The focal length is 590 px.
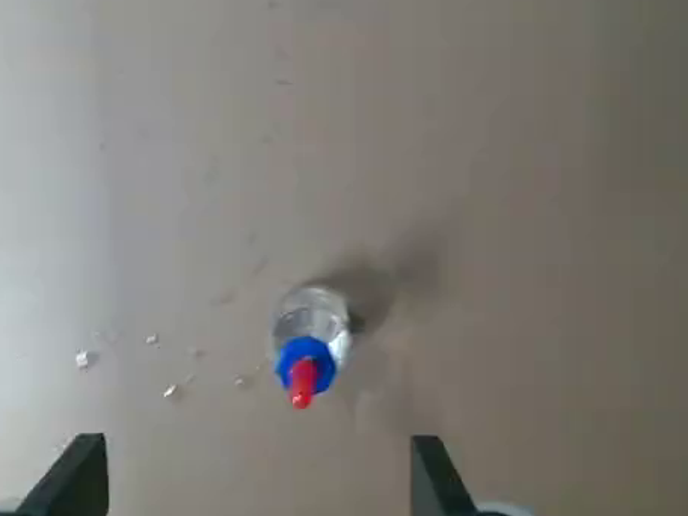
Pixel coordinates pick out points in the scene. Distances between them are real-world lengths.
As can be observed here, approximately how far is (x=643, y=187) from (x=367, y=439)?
285 millimetres

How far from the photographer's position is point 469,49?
421 millimetres

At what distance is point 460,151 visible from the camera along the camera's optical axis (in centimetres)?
43.5

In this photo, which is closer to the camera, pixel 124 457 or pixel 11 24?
pixel 11 24

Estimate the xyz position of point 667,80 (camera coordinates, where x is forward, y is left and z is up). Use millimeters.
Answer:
(433, -231, 127)

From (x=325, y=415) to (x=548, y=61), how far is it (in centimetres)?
31.5

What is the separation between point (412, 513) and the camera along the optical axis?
144 mm

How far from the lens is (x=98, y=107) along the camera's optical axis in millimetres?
413

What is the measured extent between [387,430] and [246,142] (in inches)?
9.95

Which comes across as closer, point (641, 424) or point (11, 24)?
point (11, 24)

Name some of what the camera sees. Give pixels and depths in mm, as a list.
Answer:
- dropper bottle (311, 329): 364 mm

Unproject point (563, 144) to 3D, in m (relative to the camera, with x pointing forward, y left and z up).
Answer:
(0.438, -0.159, 0.084)

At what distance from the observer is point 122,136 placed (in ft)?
1.373

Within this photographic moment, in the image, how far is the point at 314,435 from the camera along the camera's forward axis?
474 millimetres

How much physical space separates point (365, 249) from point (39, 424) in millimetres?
301

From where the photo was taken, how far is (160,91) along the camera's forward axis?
0.414m

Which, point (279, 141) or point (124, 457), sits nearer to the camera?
point (279, 141)

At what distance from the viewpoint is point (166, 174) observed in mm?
426
